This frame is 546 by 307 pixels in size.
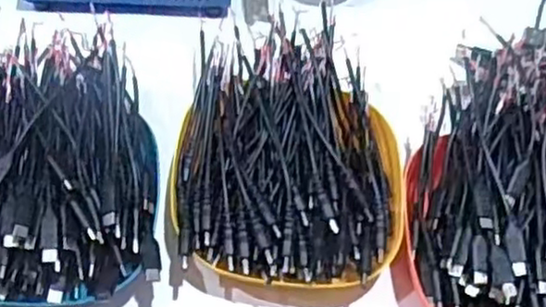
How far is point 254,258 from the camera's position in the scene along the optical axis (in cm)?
38.6

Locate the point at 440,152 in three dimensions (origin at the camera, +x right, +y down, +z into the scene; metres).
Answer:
(0.104, 0.000, 0.452)

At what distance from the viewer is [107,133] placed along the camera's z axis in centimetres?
41.2

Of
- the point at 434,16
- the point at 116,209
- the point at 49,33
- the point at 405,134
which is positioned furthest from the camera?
the point at 434,16

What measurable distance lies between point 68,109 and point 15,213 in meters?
0.07

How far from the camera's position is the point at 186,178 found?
41.6cm

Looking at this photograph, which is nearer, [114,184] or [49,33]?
[114,184]

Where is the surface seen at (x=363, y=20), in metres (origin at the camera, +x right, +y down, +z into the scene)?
(0.067, -0.099, 0.547)

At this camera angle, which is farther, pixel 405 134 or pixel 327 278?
pixel 405 134

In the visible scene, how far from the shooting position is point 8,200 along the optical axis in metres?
0.37

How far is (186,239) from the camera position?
39.1 cm

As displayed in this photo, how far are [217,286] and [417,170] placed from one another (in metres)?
0.14

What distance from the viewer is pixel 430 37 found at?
549 mm

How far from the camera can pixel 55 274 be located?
378 mm

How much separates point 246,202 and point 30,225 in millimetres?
119

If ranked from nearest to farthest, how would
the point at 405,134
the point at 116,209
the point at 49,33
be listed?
the point at 116,209 → the point at 49,33 → the point at 405,134

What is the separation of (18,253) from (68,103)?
0.10 meters

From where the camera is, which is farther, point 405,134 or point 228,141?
point 405,134

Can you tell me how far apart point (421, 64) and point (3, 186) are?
31.1cm

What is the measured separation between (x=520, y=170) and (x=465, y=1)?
194 mm

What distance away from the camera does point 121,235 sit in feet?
1.25

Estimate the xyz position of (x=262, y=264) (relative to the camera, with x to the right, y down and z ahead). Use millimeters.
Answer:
(-6, 61, 385)

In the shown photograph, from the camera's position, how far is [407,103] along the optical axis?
20.06 inches
